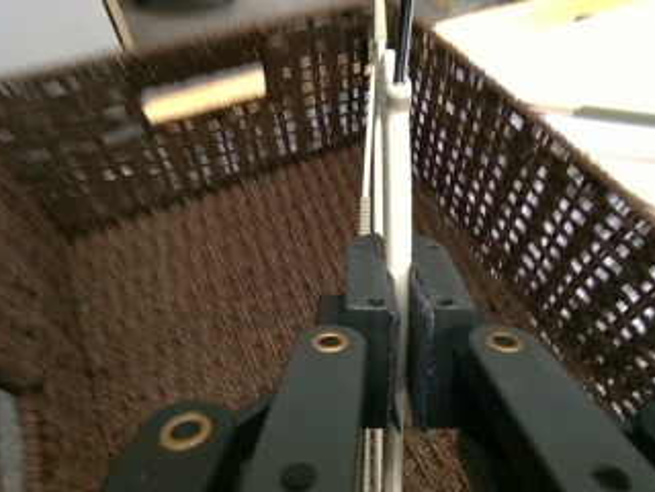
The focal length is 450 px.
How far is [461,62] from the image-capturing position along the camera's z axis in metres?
0.249

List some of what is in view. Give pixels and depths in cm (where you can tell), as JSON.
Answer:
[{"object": "wicker basket", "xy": [168, 308], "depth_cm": 28.6}, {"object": "held hanger", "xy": [394, 154]}]

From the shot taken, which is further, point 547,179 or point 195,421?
point 547,179

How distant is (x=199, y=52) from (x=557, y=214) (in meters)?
0.223

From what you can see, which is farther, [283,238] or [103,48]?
[103,48]

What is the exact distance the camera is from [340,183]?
34.7cm

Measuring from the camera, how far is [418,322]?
3.30 inches

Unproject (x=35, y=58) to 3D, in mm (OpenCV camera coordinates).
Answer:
(-755, -486, 1176)

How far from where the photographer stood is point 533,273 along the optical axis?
0.259 metres

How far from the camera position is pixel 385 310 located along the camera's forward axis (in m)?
0.080

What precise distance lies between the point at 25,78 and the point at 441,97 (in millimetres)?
234

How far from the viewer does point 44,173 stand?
276 millimetres

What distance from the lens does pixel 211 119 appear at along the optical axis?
0.994 feet

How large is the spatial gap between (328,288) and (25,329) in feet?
0.536

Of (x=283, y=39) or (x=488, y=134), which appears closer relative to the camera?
(x=488, y=134)

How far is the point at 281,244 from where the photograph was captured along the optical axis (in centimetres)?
31.3

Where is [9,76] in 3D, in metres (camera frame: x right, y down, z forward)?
(-0.164, -0.087, 0.235)

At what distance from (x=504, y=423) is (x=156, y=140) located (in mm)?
288
